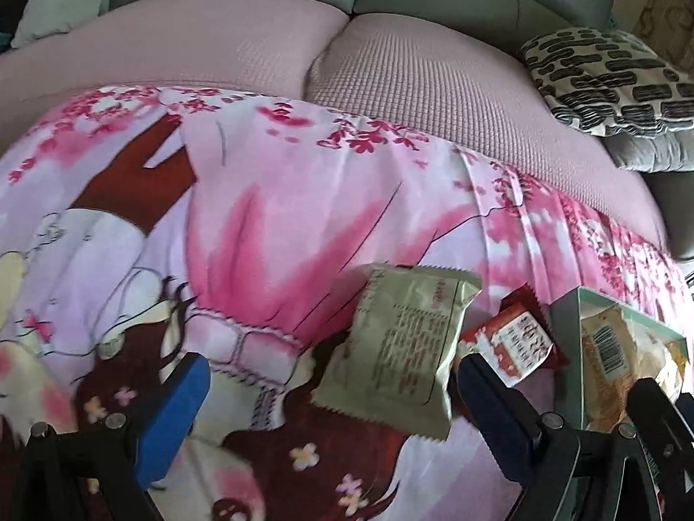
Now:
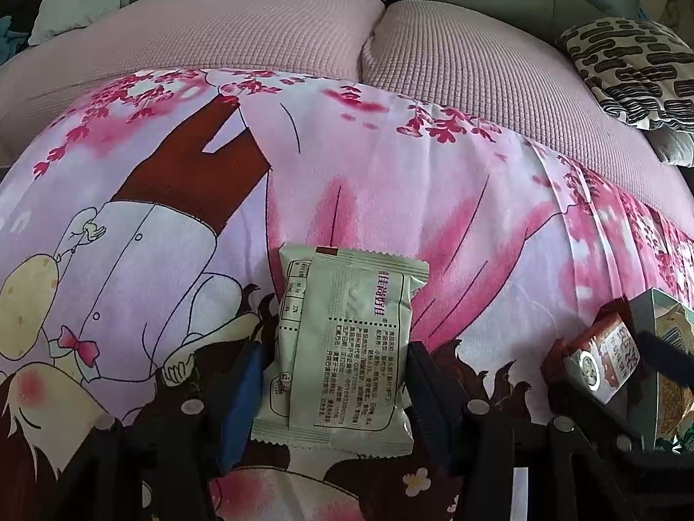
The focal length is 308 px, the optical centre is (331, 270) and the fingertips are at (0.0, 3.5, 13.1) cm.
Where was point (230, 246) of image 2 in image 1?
[156, 245]
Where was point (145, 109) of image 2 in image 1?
[105, 125]
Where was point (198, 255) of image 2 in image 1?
[131, 252]
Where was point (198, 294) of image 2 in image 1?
[128, 284]
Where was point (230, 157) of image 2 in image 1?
[165, 171]
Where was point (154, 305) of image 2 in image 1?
[96, 293]
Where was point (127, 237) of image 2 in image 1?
[80, 237]
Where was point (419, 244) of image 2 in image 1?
[319, 244]
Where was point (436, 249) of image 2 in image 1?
[336, 248]
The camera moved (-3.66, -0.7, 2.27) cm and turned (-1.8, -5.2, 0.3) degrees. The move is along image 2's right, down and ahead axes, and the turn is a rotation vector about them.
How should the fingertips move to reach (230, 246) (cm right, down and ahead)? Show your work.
Same point in image 1: (156, 245)
Lens distortion: too large to triangulate
Depth by eye ≈ 13.6 cm
Right of the camera = (x − centre x) × depth / focal length = (230 − 331) × 13.6 / 308 = -4.5 cm
Down from the camera = (y − centre y) × depth / focal length = (246 − 270) × 13.6 / 308 = -1.1 cm
From the fingertips = (right, down, depth) − fingertips = (-4.5, -1.1, 13.6) − (0.0, 3.5, 13.1) = (-4.5, -4.6, 0.5) cm
Between the fingers? no
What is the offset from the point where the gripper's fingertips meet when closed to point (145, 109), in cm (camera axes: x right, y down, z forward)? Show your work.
Same point in image 1: (105, 125)
Lens distortion: too large to triangulate
Depth by eye ≈ 18.4 cm
Right of the camera ≈ -14.5 cm
Down from the camera ≈ -12.6 cm
From the fingertips = (right, down, depth) − fingertips = (-14.5, -12.6, 18.4) − (0.0, 3.5, 13.1) = (-14.5, -16.1, 5.3) cm
Between the fingers? no
